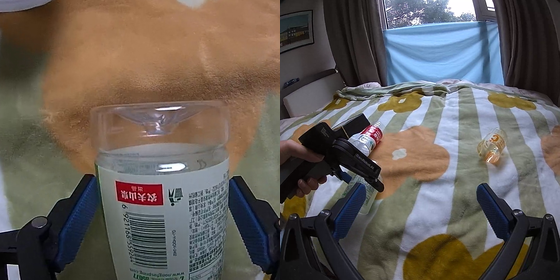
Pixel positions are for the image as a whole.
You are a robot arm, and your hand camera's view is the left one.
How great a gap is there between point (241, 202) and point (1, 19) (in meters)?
0.18

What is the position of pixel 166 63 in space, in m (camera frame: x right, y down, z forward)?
(0.016, -0.049, 0.137)

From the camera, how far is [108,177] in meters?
0.10

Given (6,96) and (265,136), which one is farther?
(265,136)

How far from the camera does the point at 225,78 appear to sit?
0.14 metres

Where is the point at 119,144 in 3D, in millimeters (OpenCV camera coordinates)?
(-9, 2, 98)

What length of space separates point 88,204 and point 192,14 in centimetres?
13.4

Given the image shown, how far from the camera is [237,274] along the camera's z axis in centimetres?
16.6

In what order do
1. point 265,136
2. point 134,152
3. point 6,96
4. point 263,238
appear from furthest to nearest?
point 265,136
point 6,96
point 134,152
point 263,238

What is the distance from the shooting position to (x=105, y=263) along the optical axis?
14.5 cm

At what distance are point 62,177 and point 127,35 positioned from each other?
99 millimetres

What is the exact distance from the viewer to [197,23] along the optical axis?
13.4cm

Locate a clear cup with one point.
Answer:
(162, 190)

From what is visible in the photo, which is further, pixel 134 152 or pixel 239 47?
pixel 239 47

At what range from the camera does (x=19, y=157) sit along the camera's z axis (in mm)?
127

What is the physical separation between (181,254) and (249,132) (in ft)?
0.34

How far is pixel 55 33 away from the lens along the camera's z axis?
124 mm

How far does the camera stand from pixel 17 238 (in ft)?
0.23
